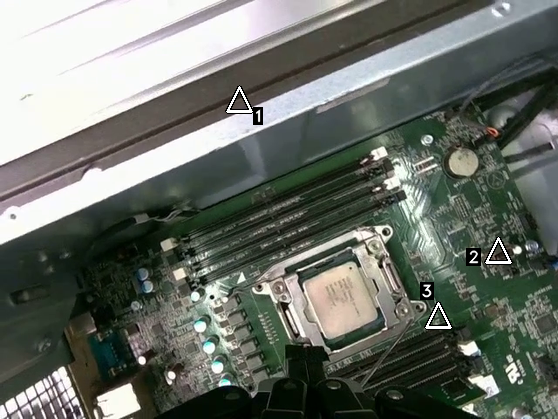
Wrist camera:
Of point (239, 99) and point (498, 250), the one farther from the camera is point (498, 250).
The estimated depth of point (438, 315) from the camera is 23.3 cm.
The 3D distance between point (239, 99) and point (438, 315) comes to 21.1 cm.
